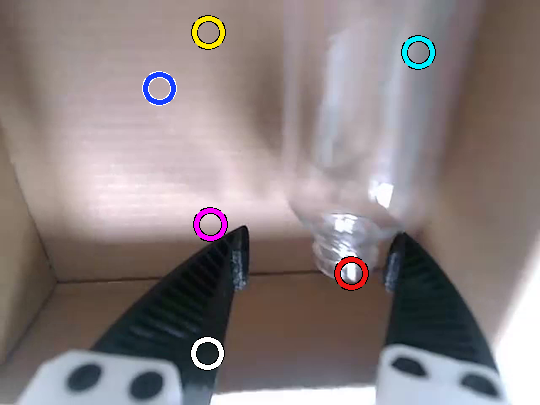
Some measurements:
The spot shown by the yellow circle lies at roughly 12cm from the camera.
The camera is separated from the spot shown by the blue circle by 12cm.
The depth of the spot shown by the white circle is 10cm.
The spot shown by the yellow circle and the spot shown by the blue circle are 2cm apart.
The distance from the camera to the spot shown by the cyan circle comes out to 12cm.
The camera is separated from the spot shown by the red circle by 15cm.
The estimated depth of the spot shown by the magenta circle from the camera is 14cm.
